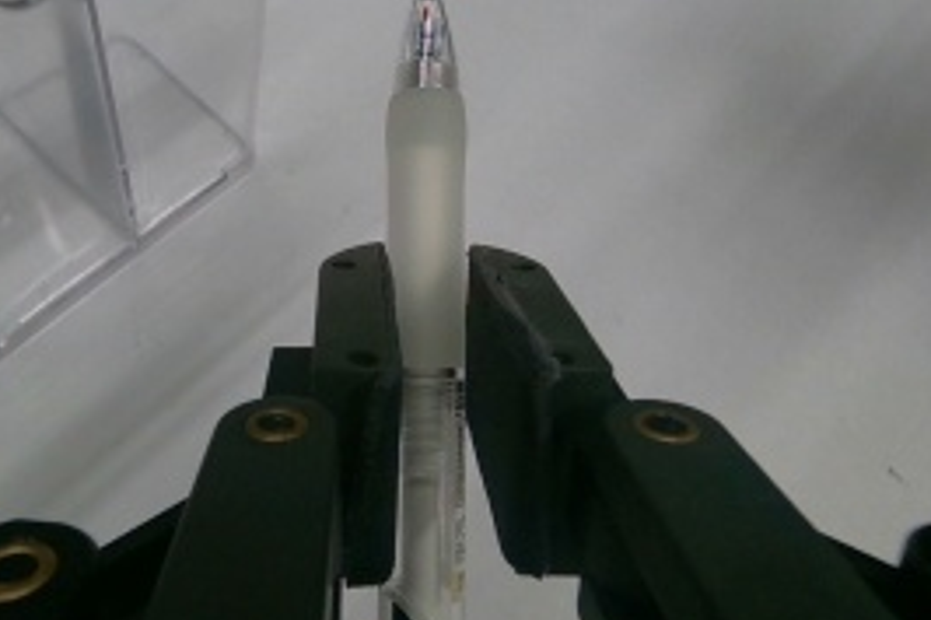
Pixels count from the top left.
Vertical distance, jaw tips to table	74 mm
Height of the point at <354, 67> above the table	0 mm
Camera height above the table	172 mm
